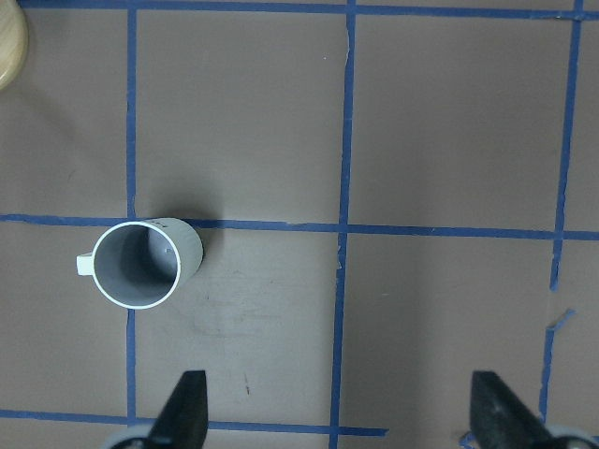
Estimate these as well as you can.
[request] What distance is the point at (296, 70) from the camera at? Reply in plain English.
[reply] The camera depth at the point at (296, 70) is 47.9 cm.
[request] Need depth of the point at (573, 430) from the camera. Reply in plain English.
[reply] The point at (573, 430) is at a depth of 50.5 cm.
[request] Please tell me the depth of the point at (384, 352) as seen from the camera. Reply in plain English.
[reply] The camera depth at the point at (384, 352) is 50.3 cm.
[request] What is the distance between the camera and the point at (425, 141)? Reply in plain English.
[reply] The camera sees the point at (425, 141) at a depth of 48.2 cm.
